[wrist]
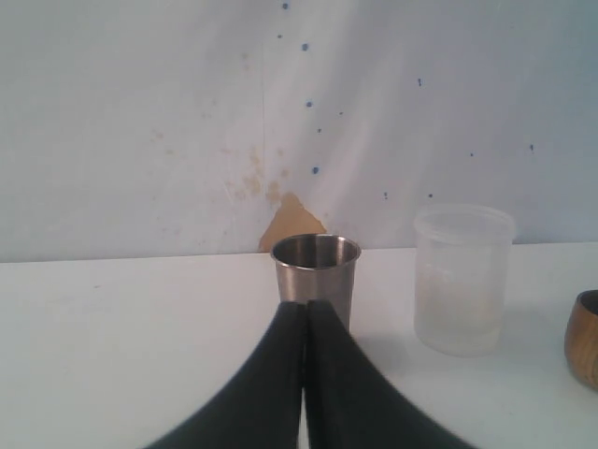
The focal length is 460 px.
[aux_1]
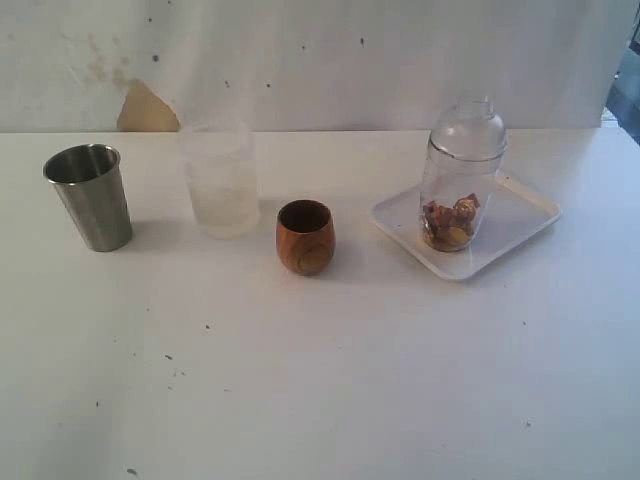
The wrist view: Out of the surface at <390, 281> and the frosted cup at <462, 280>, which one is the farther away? The surface at <390, 281>.
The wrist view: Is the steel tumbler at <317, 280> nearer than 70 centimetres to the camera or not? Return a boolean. True
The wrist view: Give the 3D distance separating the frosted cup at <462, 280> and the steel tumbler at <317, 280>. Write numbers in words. Fifteen centimetres.
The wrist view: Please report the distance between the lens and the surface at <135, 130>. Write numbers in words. Sixty-eight centimetres.
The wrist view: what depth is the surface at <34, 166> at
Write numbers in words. Sixty-nine centimetres.
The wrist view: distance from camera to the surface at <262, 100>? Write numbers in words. Sixty-eight centimetres.
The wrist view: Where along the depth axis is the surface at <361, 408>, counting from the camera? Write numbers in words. Seven centimetres.
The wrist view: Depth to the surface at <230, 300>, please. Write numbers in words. Fifty-nine centimetres.
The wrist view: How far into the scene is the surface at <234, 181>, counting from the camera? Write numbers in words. Seventy-one centimetres.
